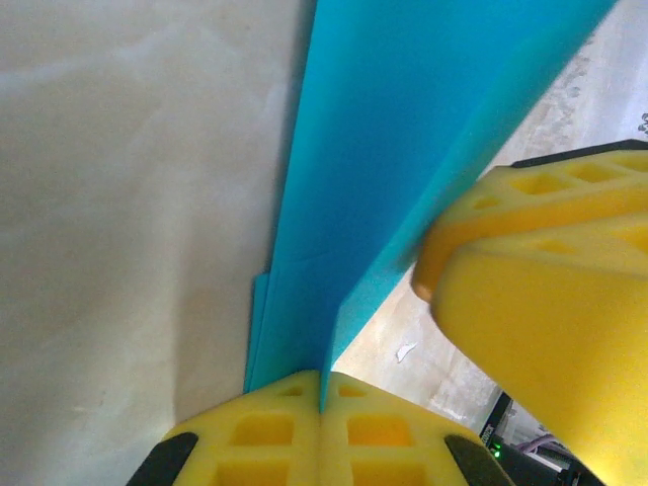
Query: Q: Based on the wrist camera image, which vertical direction must the end effector shift to point directly at the paper at (405,153)?
Result: up
Query: Sideways move to line up with the paper at (405,153), please. Answer in inches. Leave out the unit. Use signs: + is right.
Result: 0.5
